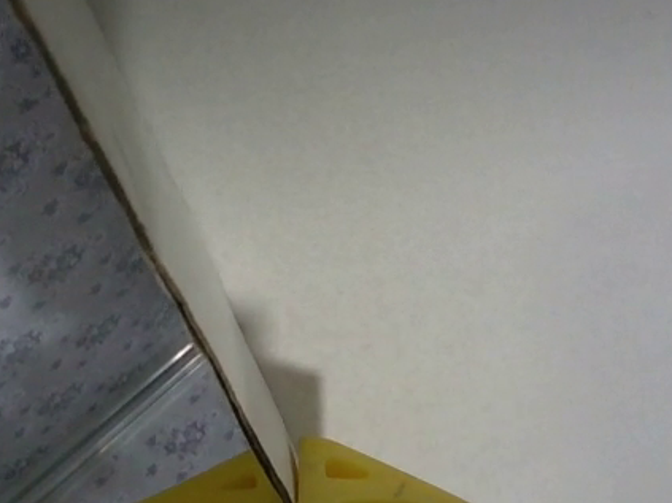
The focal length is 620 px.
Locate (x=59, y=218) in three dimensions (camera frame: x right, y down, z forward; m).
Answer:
(-0.207, -0.025, 0.449)

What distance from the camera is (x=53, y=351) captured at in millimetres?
535

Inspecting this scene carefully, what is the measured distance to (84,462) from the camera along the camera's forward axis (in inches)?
25.29

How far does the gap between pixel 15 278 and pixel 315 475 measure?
1.442ft

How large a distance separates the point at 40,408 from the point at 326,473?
1.898ft

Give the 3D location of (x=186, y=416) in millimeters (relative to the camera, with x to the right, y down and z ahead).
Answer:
(-168, 186, 689)

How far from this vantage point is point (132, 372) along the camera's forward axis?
66.6 cm

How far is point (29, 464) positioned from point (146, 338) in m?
0.173

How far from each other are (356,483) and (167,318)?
23.81 inches

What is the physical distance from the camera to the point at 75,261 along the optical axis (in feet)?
1.607

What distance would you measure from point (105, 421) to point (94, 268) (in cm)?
22.9

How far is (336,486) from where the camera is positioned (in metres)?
0.078

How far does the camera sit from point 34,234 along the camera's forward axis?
43.8 cm

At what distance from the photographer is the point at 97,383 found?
2.052 ft

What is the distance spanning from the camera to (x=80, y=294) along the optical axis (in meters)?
0.518

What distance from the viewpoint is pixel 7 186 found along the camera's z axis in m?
0.395

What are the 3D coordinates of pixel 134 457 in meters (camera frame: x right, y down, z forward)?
(-0.219, 0.225, 0.660)

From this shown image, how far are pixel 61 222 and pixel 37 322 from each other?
0.102 meters
